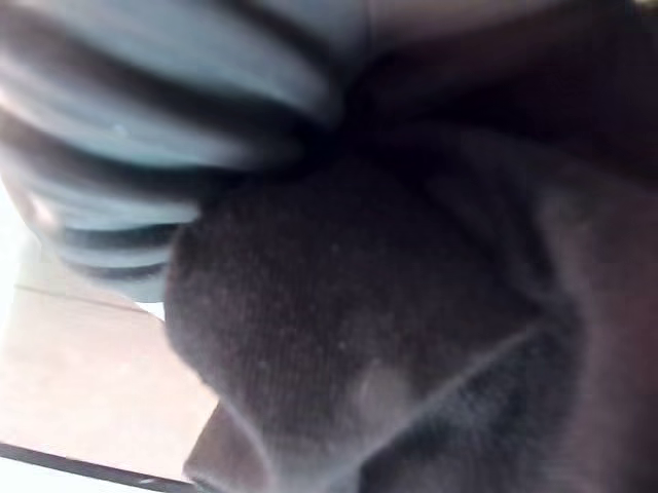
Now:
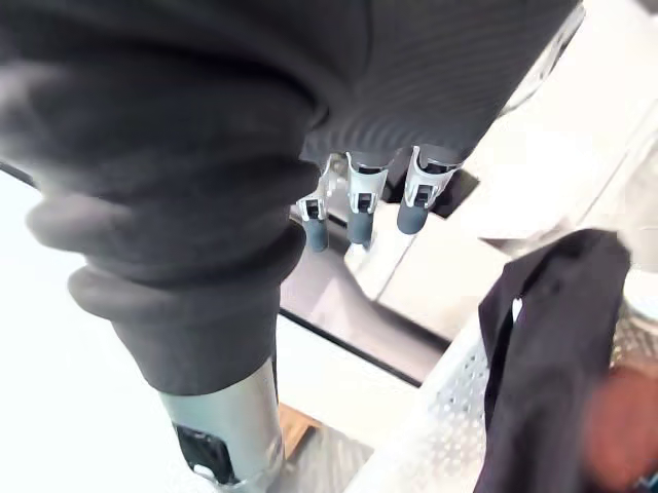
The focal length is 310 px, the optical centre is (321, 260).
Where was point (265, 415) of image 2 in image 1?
moved
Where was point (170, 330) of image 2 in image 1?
moved
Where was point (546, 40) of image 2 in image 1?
moved
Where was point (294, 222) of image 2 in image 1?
moved
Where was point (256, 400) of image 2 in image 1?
moved
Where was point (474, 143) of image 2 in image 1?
moved
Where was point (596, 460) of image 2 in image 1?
out of view
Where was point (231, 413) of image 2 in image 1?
moved
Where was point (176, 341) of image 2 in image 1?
moved
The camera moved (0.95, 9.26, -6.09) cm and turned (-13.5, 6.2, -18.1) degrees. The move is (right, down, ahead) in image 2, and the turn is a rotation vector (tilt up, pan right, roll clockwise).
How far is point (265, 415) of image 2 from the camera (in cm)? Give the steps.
Same point in image 1: it moved, so can't triangulate
Estimated depth ≈ 8.1 cm
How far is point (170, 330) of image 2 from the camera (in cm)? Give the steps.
Same point in image 1: it moved, so can't triangulate
Estimated depth ≈ 6.1 cm
